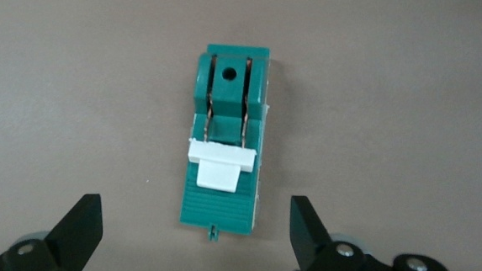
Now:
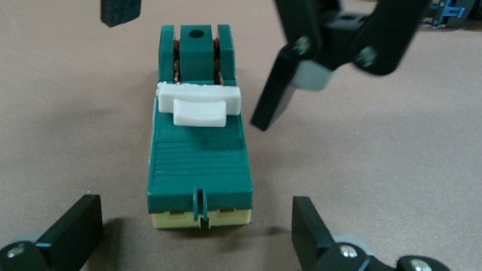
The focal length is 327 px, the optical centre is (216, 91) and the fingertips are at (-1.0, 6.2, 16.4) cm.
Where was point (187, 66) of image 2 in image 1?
[218, 108]
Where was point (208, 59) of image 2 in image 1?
[236, 107]
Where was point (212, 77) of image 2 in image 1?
[240, 115]
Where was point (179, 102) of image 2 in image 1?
[203, 163]
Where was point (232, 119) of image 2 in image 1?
[246, 173]
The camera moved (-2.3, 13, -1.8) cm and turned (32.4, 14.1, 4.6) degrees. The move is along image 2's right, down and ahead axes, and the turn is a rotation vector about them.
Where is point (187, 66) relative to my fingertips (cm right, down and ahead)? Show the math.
Same point in image 1: (218, 108)
Lens distortion: small
With the camera's turn undone = (218, 108) rotated by (-32.4, -14.1, -4.6) degrees = (135, 332)
Disparity in y = 332 - 66 = 266 px
Pixels from centre = 332 - 91 = 241 px
Depth = (focal length * move down - pixels from centre * move ahead) / disparity = (327 * 13 - 241 * (-1.8)) / 266 = (4251 - (-433.8)) / 266 = 4684.8 / 266 = 17.6 cm
Right of the camera = (x - centre x) * depth / focal length = (187 - 216) * 17.6 / 327 = -1.6 cm
Down from the camera = (y - centre y) * depth / focal length = (66 - 91) * 17.6 / 327 = -1.3 cm
From the fingertips = (right, down, depth) - fingertips = (-1.6, -1.3, 17.6) - (-1.0, 6.2, 16.4) = (-0.6, -7.5, 1.2) cm
Would closing now pinch that exact spot? no
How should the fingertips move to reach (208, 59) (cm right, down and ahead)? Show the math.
Same point in image 1: (236, 107)
Lens distortion: small
With the camera's turn undone = (236, 107) rotated by (-32.4, -14.1, -4.6) degrees = (158, 326)
Disparity in y = 326 - 59 = 267 px
Pixels from centre = 326 - 91 = 235 px
Depth = (focal length * move down - pixels from centre * move ahead) / disparity = (327 * 13 - 235 * (-1.8)) / 267 = (4251 - (-423)) / 267 = 4674 / 267 = 17.5 cm
Right of the camera = (x - centre x) * depth / focal length = (208 - 216) * 17.5 / 327 = -0.4 cm
Down from the camera = (y - centre y) * depth / focal length = (59 - 91) * 17.5 / 327 = -1.7 cm
From the fingertips = (right, down, depth) - fingertips = (-0.4, -1.7, 17.5) - (-1.0, 6.2, 16.4) = (0.6, -7.9, 1.1) cm
Would closing now pinch that exact spot? no
